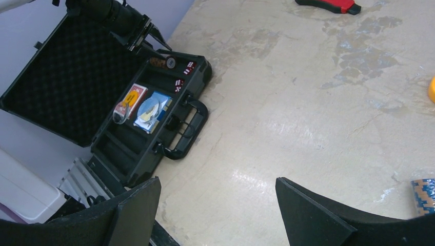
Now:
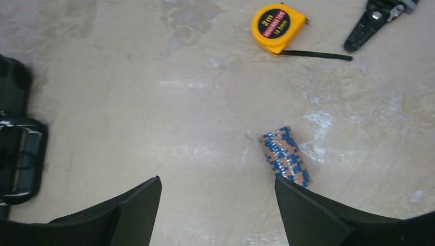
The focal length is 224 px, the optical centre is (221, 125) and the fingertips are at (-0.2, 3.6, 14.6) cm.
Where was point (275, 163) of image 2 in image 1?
[431, 209]
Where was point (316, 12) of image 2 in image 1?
out of view
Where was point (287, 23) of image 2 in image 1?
out of view
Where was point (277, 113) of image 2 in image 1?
out of view
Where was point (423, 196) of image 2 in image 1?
out of view
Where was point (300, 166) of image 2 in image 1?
out of view
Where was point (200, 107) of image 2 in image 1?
[350, 137]
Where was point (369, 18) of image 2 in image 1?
out of view
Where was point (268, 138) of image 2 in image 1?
[427, 183]
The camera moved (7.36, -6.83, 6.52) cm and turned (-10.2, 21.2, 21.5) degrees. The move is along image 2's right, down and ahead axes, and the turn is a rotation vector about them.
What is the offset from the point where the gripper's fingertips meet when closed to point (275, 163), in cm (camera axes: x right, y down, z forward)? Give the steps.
Match in image 1: (431, 209)
Lens distortion: small
With the camera's turn undone = (431, 209) rotated by (10.2, -21.2, -21.5) degrees = (315, 104)
Shift in y = 104 - 163 = -59 px
Pixels from centre = 104 - 125 = -21 px
Depth = (focal length × move down - pixels from centre × move ahead) / shift = (224 × (-6.83) - (-21) × 6.52) / (-59) = (-1529.92 - (-136.92)) / (-59) = -1393 / (-59) = 23.6 cm
Right of the camera = (x - centre x) × depth / focal length = (275 - 221) × 23.6 / 224 = 5.7 cm
Down from the camera = (y - centre y) × depth / focal length = (163 - 125) × 23.6 / 224 = 4.0 cm
Offset = (right, down, depth) - fingertips = (5.7, 4.0, 23.6) - (-0.2, 3.6, 14.6) = (5.9, 0.4, 9.0) cm
Between the fingers? no
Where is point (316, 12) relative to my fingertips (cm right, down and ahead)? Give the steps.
Match in image 1: out of view, so can't triangulate
Depth ≈ 28.2 cm
Right of the camera ≈ 12.2 cm
Down from the camera ≈ -14.5 cm
Offset = (right, down, depth) - fingertips = (12.2, -14.5, 28.2) - (-0.2, 3.6, 14.6) = (12.4, -18.1, 13.6) cm
Between the fingers? no
